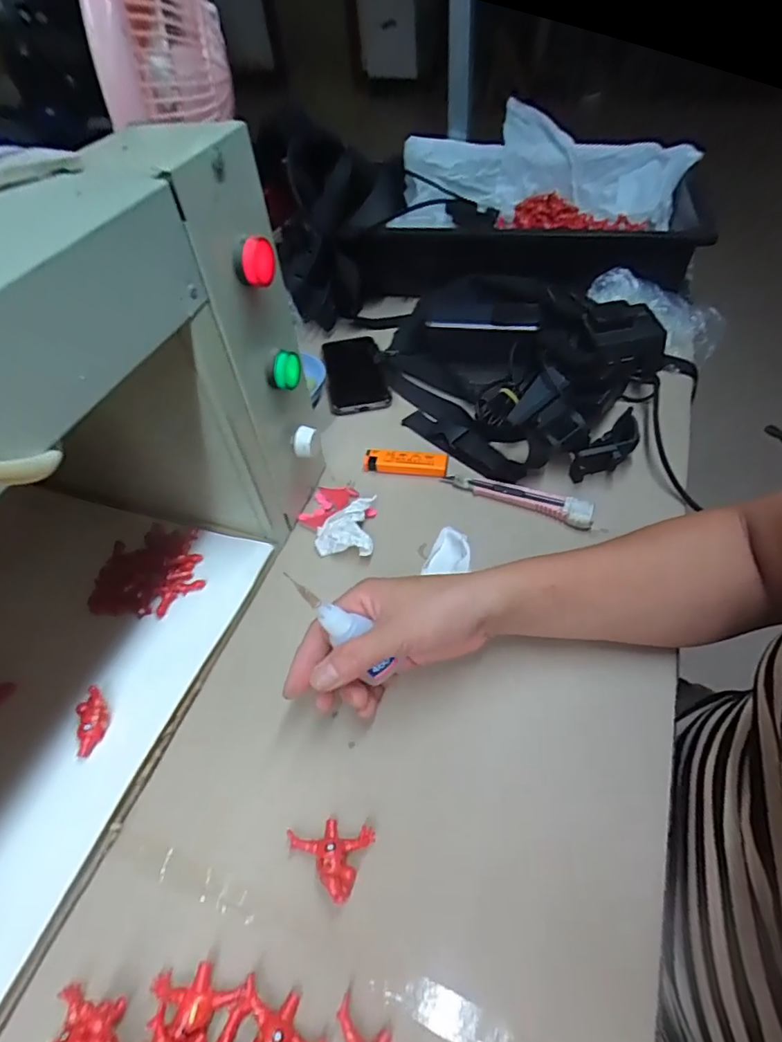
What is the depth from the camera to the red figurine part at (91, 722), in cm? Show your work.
Edge pixels: (90, 686), (91, 753)
True size parallel to the image plane ~ 4.5 cm
Size in the image = sqrt((91 - 90)**2 + (753 - 686)**2) = 67 px
Focal length ~ 520 px
Depth = focal length * true size / size in the image = 520 * 4.5 / 67 = 34.9 cm
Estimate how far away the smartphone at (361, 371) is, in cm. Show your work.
Edge pixels: (349, 338), (362, 412)
True size parallel to the image plane ~ 8.9 cm
Size in the image = sqrt((362 - 349)**2 + (412 - 338)**2) = 75 px
Depth = focal length * true size / size in the image = 520 * 8.9 / 75 = 61.7 cm
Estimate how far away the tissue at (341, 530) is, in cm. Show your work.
Edge pixels: (314, 542), (373, 543)
True size parallel to the image plane ~ 5.2 cm
Size in the image = sqrt((373 - 314)**2 + (543 - 542)**2) = 59 px
Depth = focal length * true size / size in the image = 520 * 5.2 / 59 = 45.8 cm
